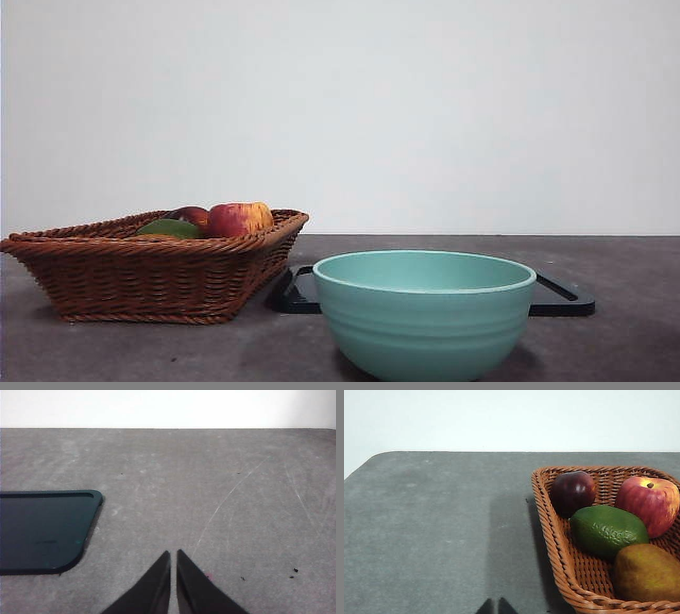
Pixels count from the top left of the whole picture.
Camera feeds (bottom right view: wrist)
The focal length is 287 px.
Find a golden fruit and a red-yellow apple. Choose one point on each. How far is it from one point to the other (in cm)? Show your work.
Golden fruit: at (652, 573), depth ≈ 23.9 cm
Red-yellow apple: at (648, 503), depth ≈ 32.5 cm
Offset in the image plane ≈ 8.0 cm
Depth offset = 32.5 - 23.9 = 8.6 cm
Total distance = √(offset in the image plane² + depth offset²) = √(8.0² + 8.6²) = 11.7 cm
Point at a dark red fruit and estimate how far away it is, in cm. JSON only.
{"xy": [572, 492], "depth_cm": 37.4}
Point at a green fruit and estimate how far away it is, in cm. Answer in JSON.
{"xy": [607, 530], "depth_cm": 30.0}
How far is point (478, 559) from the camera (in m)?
0.343
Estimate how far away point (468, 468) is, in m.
0.608
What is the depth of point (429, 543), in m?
0.369
